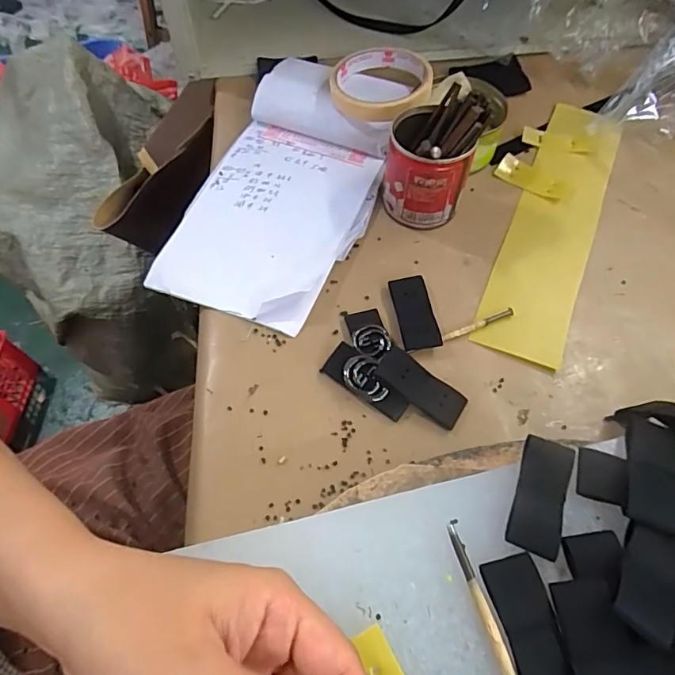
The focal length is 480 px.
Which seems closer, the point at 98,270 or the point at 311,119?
the point at 311,119

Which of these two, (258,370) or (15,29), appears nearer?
(258,370)

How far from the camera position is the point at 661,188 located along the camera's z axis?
1.391 ft

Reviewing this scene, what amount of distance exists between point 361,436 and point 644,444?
0.525 feet

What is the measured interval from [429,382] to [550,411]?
84mm

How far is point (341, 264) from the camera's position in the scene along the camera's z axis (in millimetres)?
377

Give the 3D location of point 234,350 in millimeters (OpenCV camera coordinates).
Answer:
(-72, 9, 333)

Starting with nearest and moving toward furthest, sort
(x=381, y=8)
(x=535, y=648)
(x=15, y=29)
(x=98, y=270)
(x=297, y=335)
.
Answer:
(x=535, y=648), (x=297, y=335), (x=381, y=8), (x=98, y=270), (x=15, y=29)

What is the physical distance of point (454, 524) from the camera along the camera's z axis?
0.803 ft

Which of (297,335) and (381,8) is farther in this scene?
(381,8)

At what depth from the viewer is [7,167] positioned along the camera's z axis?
839mm

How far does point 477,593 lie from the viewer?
0.746ft

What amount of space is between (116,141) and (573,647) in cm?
97.0

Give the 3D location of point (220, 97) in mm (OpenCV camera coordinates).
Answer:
(-121, -248, 492)

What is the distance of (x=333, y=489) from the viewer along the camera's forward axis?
28.9 centimetres

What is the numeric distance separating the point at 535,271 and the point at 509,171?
115mm

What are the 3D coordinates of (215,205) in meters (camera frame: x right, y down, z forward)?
(-0.102, -0.110, 0.399)

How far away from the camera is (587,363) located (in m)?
0.34

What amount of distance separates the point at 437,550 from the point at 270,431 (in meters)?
0.12

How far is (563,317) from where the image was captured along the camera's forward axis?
35.2 centimetres

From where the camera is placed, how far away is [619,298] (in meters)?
0.37

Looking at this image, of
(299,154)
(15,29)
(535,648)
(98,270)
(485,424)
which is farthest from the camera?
(15,29)

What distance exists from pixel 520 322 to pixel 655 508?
147 mm
